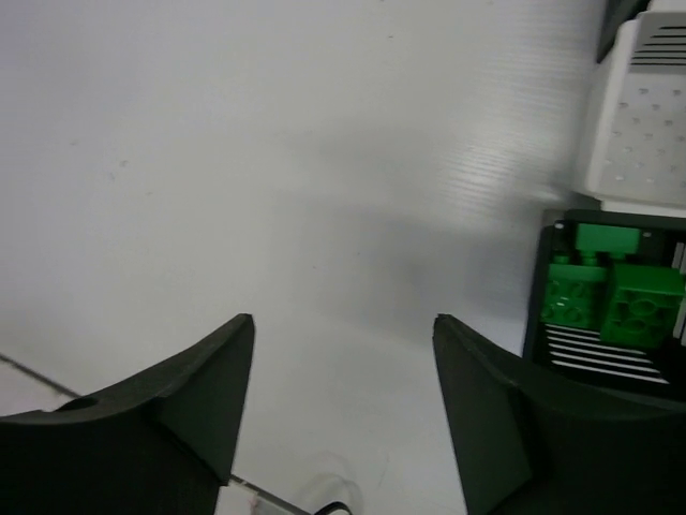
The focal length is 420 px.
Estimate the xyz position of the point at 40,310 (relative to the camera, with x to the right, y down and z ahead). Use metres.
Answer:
(-0.371, 0.057, 0.499)

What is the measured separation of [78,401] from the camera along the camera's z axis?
0.253 ft

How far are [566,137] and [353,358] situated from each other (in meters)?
0.230

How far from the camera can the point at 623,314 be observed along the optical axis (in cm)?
24.0

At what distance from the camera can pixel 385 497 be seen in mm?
369

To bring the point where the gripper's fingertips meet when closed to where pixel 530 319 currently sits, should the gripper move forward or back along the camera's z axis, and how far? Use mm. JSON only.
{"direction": "forward", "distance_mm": 52}

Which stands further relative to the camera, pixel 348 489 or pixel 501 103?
pixel 348 489

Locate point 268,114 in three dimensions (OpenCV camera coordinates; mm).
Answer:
(-68, -123, 349)

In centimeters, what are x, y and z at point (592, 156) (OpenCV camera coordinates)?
(10.6, -4.7, 18.3)

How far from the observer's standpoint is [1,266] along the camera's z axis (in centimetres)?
51.1

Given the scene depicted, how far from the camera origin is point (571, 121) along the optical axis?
0.892 feet

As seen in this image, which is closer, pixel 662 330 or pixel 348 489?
pixel 662 330

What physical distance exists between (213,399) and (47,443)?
2.20 inches

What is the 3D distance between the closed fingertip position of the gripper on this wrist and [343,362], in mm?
222

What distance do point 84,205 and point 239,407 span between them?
417mm

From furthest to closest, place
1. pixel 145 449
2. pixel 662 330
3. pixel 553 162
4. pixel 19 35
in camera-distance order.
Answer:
pixel 19 35 → pixel 553 162 → pixel 662 330 → pixel 145 449

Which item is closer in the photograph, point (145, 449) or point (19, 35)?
point (145, 449)

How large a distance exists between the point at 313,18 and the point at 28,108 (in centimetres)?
34.4

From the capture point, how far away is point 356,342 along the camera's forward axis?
0.354 m

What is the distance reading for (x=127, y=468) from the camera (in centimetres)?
6.1

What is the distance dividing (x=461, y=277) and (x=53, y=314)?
0.470 meters

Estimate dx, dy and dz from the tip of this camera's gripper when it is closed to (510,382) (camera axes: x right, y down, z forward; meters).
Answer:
(0.035, 0.003, -0.063)

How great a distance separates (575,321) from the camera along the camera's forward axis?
268mm

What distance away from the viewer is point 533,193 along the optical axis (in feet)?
0.942

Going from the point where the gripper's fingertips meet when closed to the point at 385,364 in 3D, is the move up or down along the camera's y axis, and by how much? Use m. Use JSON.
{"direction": "down", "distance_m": 0.062}

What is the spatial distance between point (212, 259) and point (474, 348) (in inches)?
12.95

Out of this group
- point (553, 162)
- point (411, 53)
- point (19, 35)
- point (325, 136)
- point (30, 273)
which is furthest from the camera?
point (30, 273)
